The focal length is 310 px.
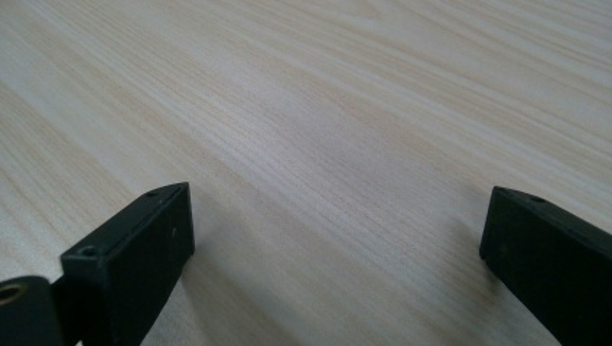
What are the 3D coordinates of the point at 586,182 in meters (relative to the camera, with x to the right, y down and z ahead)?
(0.098, 0.003, 0.108)

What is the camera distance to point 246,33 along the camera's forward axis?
5.66 inches

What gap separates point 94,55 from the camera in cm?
13.7

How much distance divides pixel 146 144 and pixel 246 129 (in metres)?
0.037

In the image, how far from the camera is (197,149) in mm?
115

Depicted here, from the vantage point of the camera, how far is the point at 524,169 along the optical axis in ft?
0.363

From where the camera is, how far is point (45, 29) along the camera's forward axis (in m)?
0.146

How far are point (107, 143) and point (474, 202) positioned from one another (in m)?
0.132

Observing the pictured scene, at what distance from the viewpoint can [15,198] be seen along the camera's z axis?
0.347ft

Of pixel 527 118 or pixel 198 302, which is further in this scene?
pixel 527 118

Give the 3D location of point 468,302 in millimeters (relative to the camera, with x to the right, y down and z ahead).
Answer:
(47, 38, 90)

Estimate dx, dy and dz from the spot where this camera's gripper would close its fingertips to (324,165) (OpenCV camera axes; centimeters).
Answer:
(-0.2, -0.9, -0.1)

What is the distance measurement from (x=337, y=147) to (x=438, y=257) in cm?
4.9

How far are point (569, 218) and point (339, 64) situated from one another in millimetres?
98

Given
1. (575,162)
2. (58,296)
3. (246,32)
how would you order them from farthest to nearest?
(246,32) → (575,162) → (58,296)

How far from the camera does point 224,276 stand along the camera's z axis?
0.094 meters

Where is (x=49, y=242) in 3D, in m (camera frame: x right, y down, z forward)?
(-0.081, 0.022, 0.099)

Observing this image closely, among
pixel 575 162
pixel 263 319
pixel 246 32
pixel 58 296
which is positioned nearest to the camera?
pixel 58 296

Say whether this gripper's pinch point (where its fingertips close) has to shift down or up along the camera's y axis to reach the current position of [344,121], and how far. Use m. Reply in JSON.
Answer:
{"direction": "up", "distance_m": 0.026}

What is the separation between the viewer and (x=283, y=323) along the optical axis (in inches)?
3.46

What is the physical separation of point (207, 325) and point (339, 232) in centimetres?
4.7

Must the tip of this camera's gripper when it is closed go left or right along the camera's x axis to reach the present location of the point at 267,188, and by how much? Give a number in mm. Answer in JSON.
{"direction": "left", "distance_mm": 22}

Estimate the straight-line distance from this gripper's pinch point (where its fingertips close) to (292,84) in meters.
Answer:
0.048

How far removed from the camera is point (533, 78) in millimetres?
131

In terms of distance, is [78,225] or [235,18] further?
[235,18]

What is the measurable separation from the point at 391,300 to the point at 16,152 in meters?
0.140

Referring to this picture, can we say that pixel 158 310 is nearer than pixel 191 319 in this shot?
Yes
